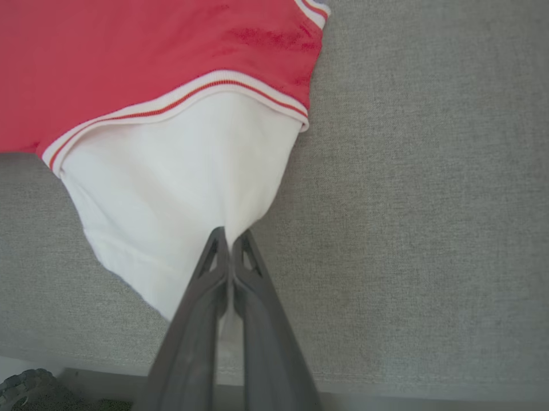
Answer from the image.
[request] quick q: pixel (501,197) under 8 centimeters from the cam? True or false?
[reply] false
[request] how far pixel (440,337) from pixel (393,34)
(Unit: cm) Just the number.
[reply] 18.5
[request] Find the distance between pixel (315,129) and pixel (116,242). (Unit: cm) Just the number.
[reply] 13.8
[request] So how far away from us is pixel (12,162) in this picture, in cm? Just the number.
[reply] 19.8
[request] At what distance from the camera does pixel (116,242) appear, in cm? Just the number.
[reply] 14.8
